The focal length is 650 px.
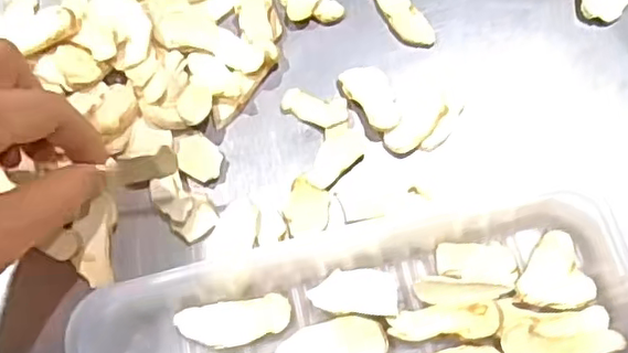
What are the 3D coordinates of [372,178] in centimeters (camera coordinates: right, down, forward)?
(2.8, 0.1, 31.2)

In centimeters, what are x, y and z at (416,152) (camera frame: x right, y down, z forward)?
(5.0, -1.2, 31.6)

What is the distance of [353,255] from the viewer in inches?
11.33

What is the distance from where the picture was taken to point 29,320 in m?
0.291

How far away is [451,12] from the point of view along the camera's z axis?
13.63 inches

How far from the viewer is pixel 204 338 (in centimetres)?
28.4

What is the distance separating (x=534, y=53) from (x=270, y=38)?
13.8 centimetres

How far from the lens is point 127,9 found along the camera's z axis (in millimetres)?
332

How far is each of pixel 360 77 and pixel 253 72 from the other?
54mm

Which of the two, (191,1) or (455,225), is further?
(191,1)

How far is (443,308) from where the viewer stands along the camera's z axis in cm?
28.0

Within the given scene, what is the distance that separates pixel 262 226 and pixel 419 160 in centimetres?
8.2

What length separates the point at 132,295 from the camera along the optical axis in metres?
0.276

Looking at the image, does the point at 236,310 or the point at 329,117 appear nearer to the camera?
the point at 236,310

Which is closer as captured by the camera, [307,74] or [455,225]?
[455,225]

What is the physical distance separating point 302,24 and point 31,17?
138mm

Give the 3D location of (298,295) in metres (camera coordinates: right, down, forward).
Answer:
(-0.007, 0.052, 0.289)

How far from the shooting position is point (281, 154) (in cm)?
31.9

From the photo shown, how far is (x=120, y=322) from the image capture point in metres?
0.277

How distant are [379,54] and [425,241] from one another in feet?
0.351

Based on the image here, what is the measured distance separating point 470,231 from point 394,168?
48 mm
